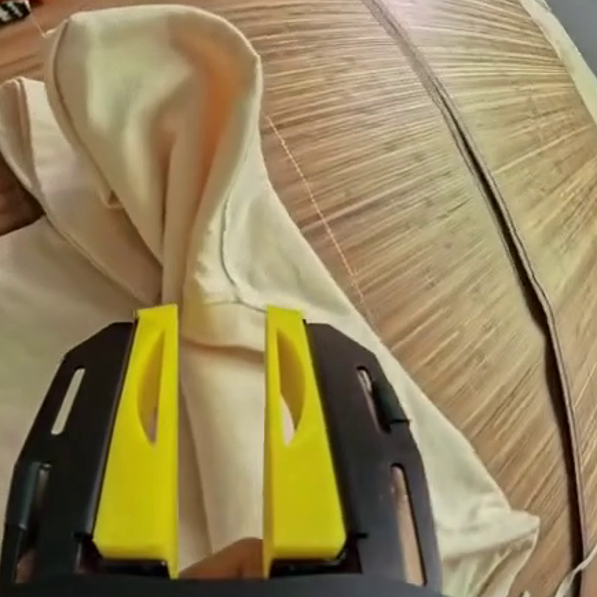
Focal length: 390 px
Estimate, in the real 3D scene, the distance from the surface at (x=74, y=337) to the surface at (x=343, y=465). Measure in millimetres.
The distance is about 161mm.
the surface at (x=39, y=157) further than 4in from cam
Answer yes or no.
Yes
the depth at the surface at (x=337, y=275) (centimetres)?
It's about 25.1cm away.
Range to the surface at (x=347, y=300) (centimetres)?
It's 24.3cm away.
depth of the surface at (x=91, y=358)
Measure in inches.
Approximately 3.4in.
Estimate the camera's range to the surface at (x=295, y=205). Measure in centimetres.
Estimated at 24.5cm.
